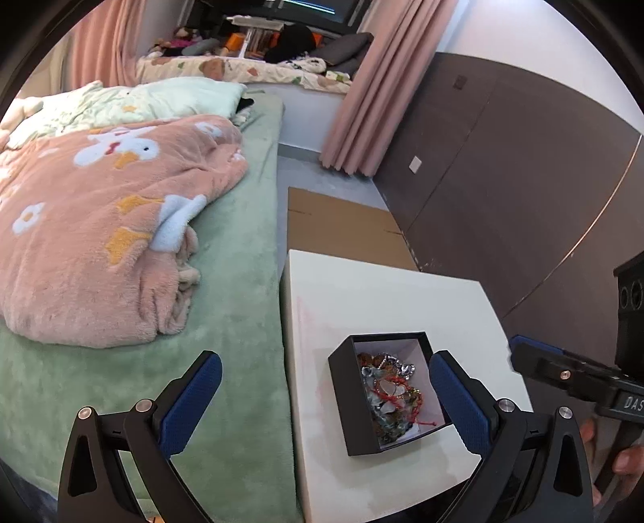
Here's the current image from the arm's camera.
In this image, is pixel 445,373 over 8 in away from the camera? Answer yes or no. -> no
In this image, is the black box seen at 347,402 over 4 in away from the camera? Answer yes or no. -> yes
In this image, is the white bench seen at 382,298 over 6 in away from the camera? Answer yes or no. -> yes
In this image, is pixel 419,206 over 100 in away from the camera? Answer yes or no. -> no
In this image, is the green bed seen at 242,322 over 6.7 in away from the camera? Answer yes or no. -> yes
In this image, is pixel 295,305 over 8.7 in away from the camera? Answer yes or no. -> yes
